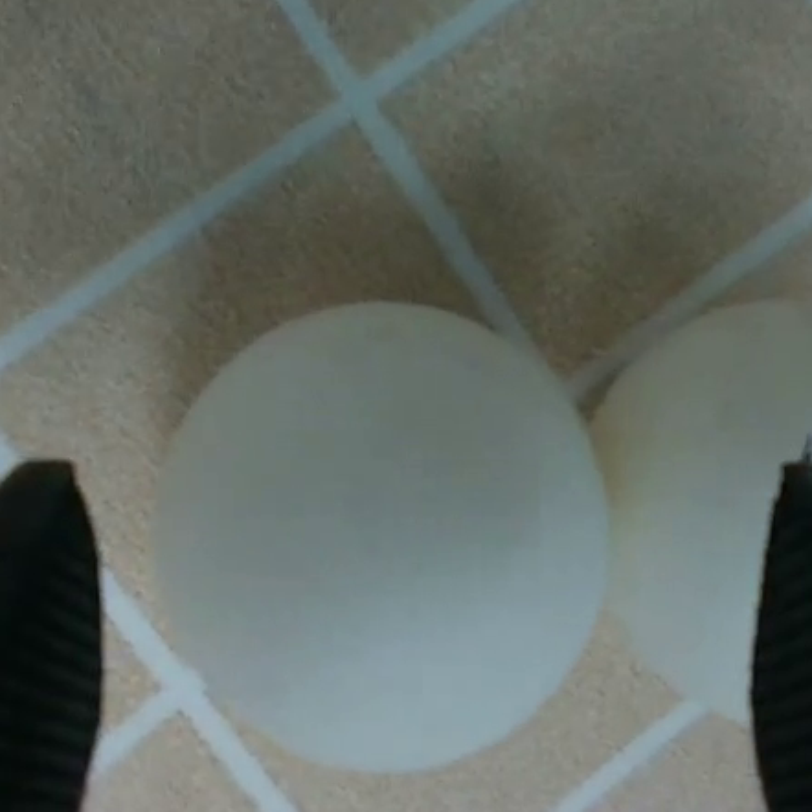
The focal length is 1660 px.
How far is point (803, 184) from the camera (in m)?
0.175
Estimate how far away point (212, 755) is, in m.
0.164
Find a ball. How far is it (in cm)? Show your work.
Position in the image: (381, 493)
Edges: (153, 538), (607, 538)
Apparent size = 607 − 153 = 454 px
Physical size ≈ 3.8 cm
Distance = focal length × physical size / apparent size = 1660 × 3.8 / 454 = 13.9 cm
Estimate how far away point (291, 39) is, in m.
0.157
